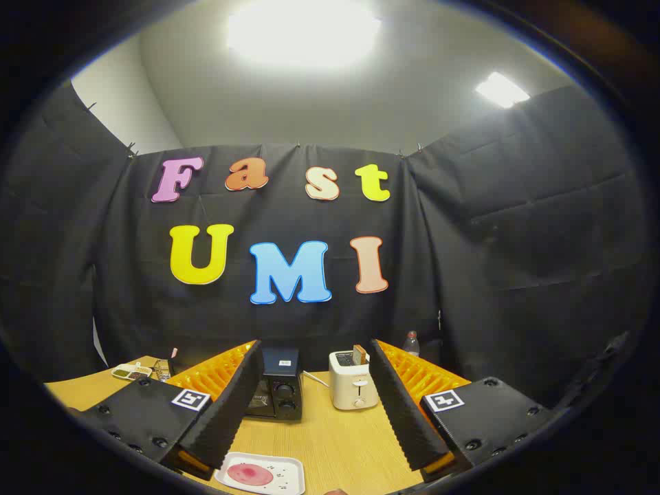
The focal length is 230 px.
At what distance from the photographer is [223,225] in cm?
96.7

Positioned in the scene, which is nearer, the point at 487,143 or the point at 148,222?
the point at 487,143

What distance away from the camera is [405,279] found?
41.28 inches

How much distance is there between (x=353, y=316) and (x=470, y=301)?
0.509 metres

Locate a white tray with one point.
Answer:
(261, 475)

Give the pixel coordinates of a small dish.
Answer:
(130, 372)

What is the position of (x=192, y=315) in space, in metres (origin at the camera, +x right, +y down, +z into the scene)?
(-0.582, 0.325, 0.790)

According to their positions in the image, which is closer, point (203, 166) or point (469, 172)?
point (469, 172)

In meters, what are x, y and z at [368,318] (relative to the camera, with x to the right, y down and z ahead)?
(0.178, 0.367, 0.964)

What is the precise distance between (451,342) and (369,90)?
7.485ft

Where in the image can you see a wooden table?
(338, 440)

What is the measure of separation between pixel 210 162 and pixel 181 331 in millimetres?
1040

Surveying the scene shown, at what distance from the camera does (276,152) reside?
120.2cm

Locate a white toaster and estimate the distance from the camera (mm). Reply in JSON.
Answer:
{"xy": [351, 380], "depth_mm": 462}

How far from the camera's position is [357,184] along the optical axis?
1218mm

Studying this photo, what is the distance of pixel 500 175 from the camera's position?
65.1 cm

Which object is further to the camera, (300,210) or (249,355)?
(300,210)

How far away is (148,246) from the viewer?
838 millimetres

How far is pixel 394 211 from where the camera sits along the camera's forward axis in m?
1.190

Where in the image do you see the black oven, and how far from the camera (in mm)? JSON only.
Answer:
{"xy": [279, 392], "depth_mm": 378}

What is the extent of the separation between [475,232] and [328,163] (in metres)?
0.903

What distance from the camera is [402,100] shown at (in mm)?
1641

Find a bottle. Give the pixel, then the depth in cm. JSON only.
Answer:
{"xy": [411, 342], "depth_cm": 63.0}
